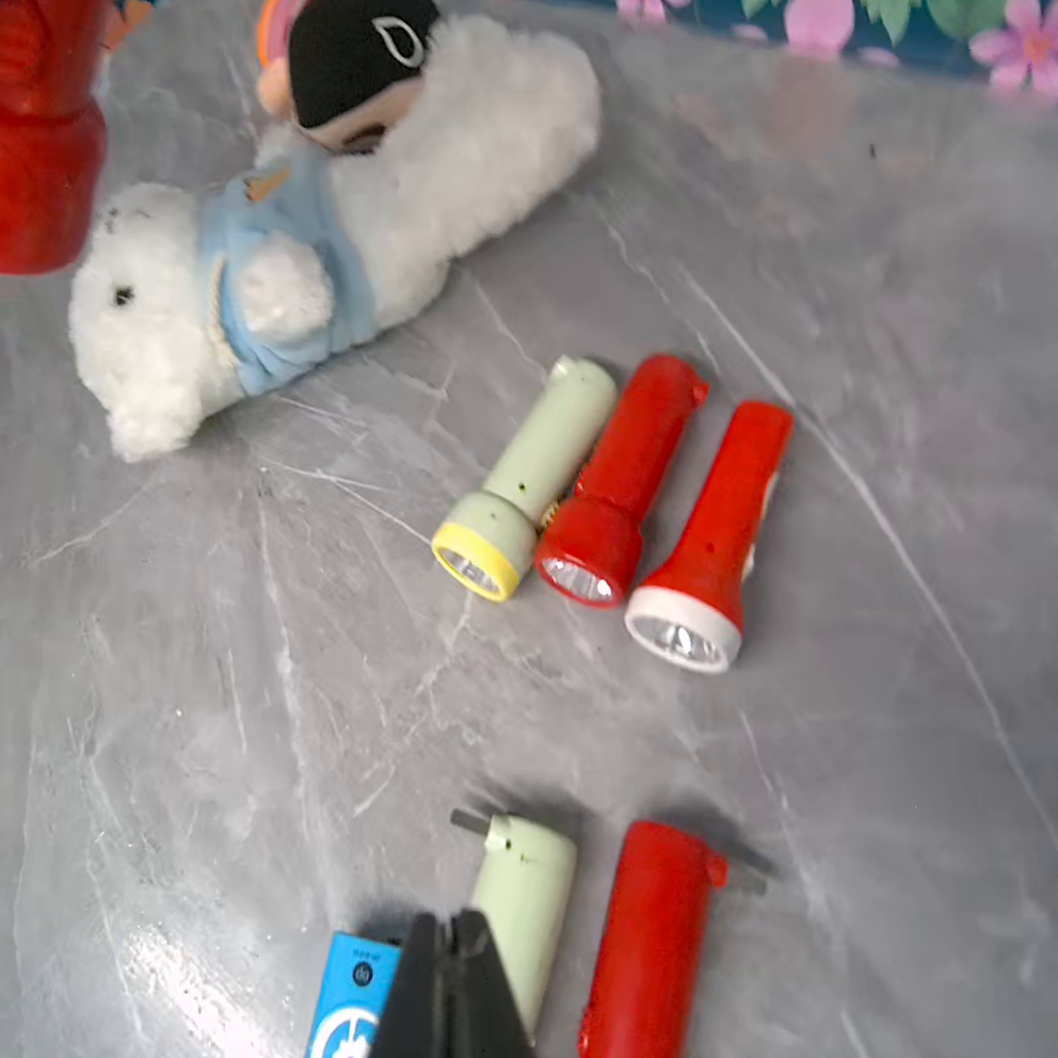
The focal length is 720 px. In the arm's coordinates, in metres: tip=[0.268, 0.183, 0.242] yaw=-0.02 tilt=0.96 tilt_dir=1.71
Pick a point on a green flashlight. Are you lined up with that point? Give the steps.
Green flashlight: at (527, 910)
Going straight down, the gripper lands at: (557, 949)
Error right in the picture ≈ -0.009 m
Error up in the picture ≈ 0.013 m
Picture right, in the arm's axes = (cos(yaw), sin(yaw)) = (cos(-0.02), sin(-0.02)) = (1.000, -0.020)
Picture up, in the arm's axes = (-sin(yaw), cos(yaw)) = (0.020, 1.000)
Move = error right * picture right + error up * picture up = -0.009 * (1.000, -0.020) + 0.013 * (0.020, 1.000) = (-0.009, 0.013) m
New position = tip + move = (0.268, 0.183) + (-0.009, 0.013) = (0.259, 0.196) m
Distance to move = sqrt((-0.009)^2 + 0.013^2) = 0.016 m
Lined up (within 0.02 m)? 0.016 < 0.02, so yes
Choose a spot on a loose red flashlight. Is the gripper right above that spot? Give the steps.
Loose red flashlight: at (650, 974)
Going straight down, the gripper lands at: (557, 949)
Error right in the picture ≈ 0.033 m
Error up in the picture ≈ -0.007 m
Picture right, in the arm's axes = (cos(yaw), sin(yaw)) = (cos(-0.02), sin(-0.02)) = (1.000, -0.020)
Picture up, in the arm's axes = (-sin(yaw), cos(yaw)) = (0.020, 1.000)
Move = error right * picture right + error up * picture up = 0.033 * (1.000, -0.020) + (-0.007) * (0.020, 1.000) = (0.033, -0.008) m
New position = tip + move = (0.268, 0.183) + (0.033, -0.008) = (0.301, 0.175) m
Distance to move = sqrt(0.033^2 + (-0.008)^2) = 0.034 m
Lined up (within 0.02 m)? 0.034 >= 0.02, so no
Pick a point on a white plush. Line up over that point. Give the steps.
White plush: at (260, 286)
Going straight down, the gripper lands at: (557, 949)
Error right in the picture ≈ -0.102 m
Error up in the picture ≈ 0.238 m
Picture right, in the arm's axes = (cos(yaw), sin(yaw)) = (cos(-0.02), sin(-0.02)) = (1.000, -0.020)
Picture up, in the arm's axes = (-sin(yaw), cos(yaw)) = (0.020, 1.000)
Move = error right * picture right + error up * picture up = -0.102 * (1.000, -0.020) + 0.238 * (0.020, 1.000) = (-0.097, 0.240) m
New position = tip + move = (0.268, 0.183) + (-0.097, 0.240) = (0.171, 0.423) m
Distance to move = sqrt((-0.097)^2 + 0.240^2) = 0.259 m
Lined up to begin with (within 0.02 m)? 0.259 >= 0.02, so no
